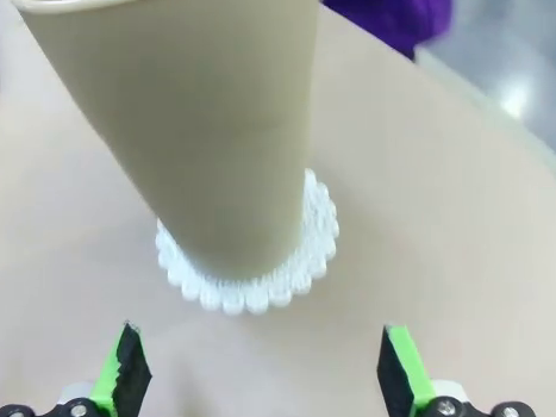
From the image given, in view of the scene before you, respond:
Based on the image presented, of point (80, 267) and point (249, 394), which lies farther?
point (80, 267)

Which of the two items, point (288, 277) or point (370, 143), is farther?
point (370, 143)

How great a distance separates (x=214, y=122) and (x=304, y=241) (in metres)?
0.121

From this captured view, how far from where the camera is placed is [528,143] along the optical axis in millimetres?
1422

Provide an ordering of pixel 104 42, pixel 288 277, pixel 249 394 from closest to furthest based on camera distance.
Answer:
pixel 104 42
pixel 249 394
pixel 288 277

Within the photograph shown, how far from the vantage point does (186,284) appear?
209 millimetres

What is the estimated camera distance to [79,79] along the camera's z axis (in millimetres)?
91

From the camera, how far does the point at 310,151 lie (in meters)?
0.249

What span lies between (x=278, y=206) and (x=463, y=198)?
121 millimetres

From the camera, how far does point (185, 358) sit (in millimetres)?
189

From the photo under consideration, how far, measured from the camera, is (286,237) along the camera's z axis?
186mm

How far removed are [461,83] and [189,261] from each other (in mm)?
1717

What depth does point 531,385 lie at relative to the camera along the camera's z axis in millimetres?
165

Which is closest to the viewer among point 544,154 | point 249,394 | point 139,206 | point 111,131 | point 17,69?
point 111,131

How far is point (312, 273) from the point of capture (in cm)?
20.6

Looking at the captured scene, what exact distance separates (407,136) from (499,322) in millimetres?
121

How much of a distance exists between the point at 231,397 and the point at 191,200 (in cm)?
9.6

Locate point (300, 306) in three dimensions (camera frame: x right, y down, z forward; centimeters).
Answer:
(1.1, 4.6, 19.8)

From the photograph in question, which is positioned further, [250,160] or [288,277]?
[288,277]

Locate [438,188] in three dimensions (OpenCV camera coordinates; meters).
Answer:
(0.089, -0.011, 0.227)

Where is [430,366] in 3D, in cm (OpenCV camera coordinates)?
(6.9, 7.0, 17.7)

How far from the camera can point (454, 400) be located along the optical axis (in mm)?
92

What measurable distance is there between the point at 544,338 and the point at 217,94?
0.611 feet
